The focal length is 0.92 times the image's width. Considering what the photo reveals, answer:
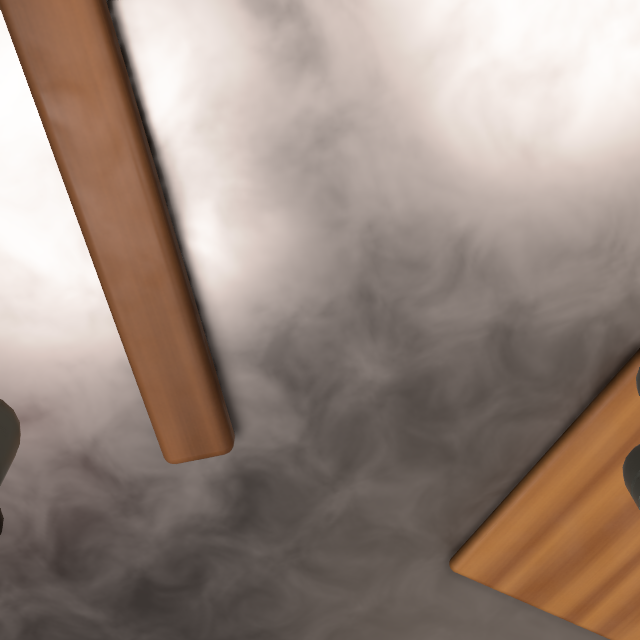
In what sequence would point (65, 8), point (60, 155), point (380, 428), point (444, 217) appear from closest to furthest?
point (65, 8) → point (60, 155) → point (444, 217) → point (380, 428)

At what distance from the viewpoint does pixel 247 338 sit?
396 mm

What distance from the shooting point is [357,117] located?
0.343 metres

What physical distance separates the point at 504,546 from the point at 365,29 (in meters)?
0.389

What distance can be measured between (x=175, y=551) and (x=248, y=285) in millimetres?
232

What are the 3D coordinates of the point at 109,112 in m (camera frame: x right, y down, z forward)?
(-0.110, -0.109, 0.312)

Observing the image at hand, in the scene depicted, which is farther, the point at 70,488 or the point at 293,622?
the point at 293,622

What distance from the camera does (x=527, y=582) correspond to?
1.611ft

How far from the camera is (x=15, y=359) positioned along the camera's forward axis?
0.391 meters

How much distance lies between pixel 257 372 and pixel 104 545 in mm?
194

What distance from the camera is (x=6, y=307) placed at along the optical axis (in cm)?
37.6

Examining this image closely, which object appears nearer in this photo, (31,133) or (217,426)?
(31,133)

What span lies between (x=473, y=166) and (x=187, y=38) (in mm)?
179

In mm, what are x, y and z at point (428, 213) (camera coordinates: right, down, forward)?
(68, -66, 370)

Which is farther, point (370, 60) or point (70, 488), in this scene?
point (70, 488)

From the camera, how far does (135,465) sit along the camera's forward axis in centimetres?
43.2

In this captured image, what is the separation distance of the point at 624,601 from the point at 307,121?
1.559 feet

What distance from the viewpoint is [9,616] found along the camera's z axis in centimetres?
48.4

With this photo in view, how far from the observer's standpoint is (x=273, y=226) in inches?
14.42

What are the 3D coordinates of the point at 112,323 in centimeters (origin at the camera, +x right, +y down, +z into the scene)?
(-13.5, 0.2, 38.5)

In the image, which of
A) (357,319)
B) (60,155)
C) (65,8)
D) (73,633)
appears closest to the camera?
(65,8)

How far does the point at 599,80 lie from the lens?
34.4 centimetres

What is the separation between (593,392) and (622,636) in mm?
256
